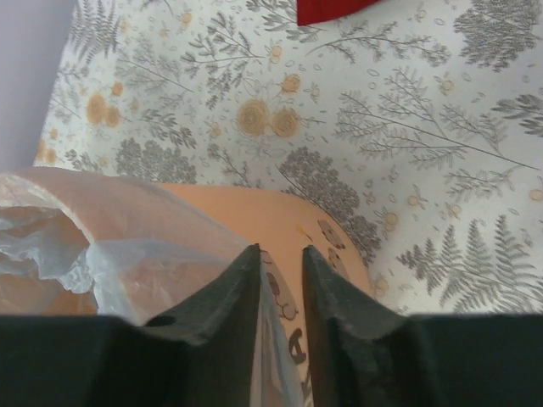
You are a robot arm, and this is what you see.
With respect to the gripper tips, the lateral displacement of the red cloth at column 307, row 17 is 2.4cm right.
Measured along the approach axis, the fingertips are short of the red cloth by 27.6cm.
